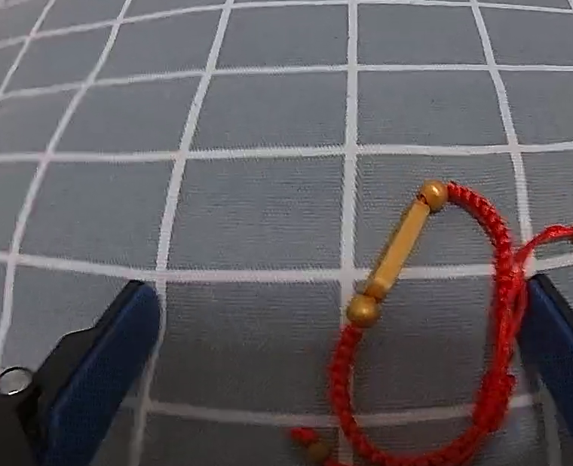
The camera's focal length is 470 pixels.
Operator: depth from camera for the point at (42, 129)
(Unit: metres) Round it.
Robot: 0.15 metres
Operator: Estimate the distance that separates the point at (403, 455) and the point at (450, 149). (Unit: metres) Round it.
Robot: 0.09 metres
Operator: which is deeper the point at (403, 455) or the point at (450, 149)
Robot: The point at (450, 149)
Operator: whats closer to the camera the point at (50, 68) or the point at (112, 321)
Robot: The point at (112, 321)
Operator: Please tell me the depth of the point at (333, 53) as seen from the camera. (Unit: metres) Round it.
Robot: 0.15 metres
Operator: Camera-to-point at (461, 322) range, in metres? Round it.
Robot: 0.11 metres
